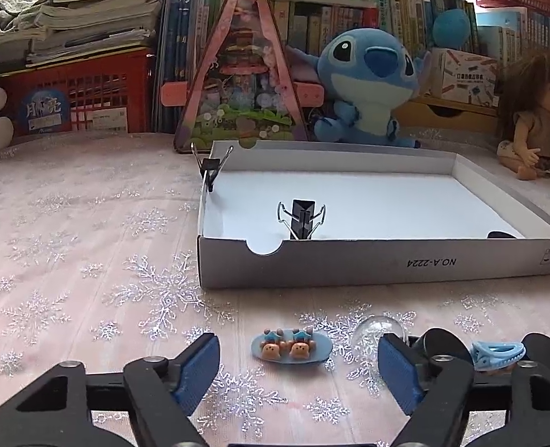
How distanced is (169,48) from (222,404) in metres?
0.551

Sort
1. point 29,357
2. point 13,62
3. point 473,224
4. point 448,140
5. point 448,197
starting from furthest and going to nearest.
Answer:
1. point 448,140
2. point 13,62
3. point 448,197
4. point 473,224
5. point 29,357

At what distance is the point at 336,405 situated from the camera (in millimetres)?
155

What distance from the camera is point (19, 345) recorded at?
0.551ft

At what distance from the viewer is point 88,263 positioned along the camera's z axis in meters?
0.244

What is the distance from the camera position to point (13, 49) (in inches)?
18.42

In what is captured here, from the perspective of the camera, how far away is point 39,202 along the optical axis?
13.23 inches

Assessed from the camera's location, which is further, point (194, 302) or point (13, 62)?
point (13, 62)

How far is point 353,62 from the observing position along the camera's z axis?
48.7cm

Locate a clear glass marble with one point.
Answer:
[377, 330]

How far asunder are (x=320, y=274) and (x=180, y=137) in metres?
0.348

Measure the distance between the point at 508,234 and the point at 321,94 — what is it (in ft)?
1.109

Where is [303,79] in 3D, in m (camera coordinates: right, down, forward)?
(0.040, -0.216, 0.550)

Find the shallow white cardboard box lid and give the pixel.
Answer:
(387, 260)

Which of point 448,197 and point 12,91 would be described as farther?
point 12,91

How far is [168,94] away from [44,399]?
1.651 feet

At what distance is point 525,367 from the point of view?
0.079 m

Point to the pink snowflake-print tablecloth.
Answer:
[46, 252]

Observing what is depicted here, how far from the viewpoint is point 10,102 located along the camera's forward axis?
1.685ft

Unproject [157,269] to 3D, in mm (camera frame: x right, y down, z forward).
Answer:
(-77, 29, 244)
